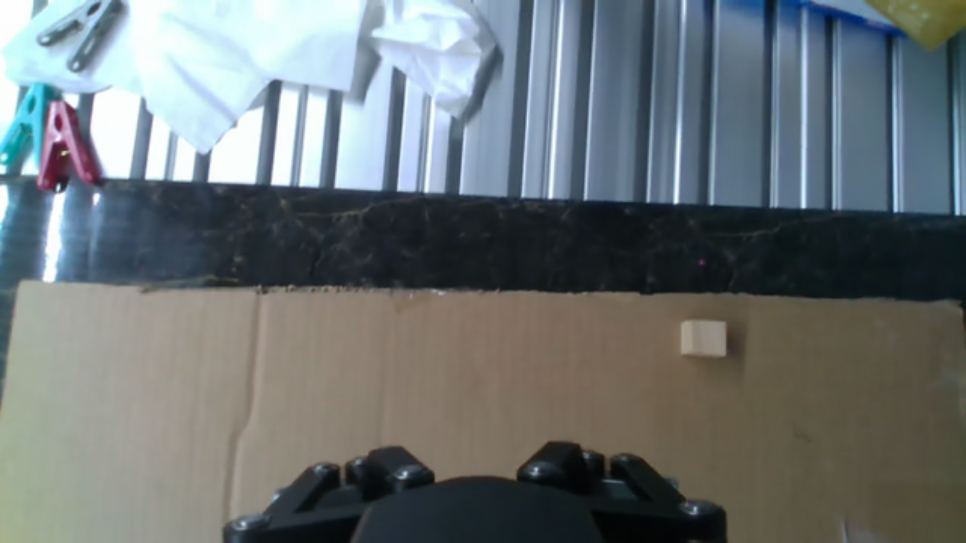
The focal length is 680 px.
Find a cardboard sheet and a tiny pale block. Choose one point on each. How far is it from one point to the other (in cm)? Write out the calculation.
Cardboard sheet: at (189, 391), depth: about 40.5 cm
Tiny pale block: at (702, 332), depth: about 39.4 cm
Gap across the image: about 30.3 cm
Depth gap = 40.5 - 39.4 = 1.1 cm
Straight-line distance = sqrt(gap across the image^2 + depth gap^2) = sqrt(30.3^2 + 1.1^2) = 30.3 cm
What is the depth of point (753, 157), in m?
0.436
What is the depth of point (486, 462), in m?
0.401
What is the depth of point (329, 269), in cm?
42.2
